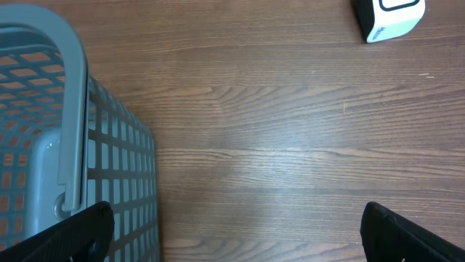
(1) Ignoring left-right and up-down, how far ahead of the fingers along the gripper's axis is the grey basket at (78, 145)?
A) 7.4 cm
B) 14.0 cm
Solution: A) 7.4 cm
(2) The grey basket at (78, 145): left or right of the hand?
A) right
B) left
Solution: B) left
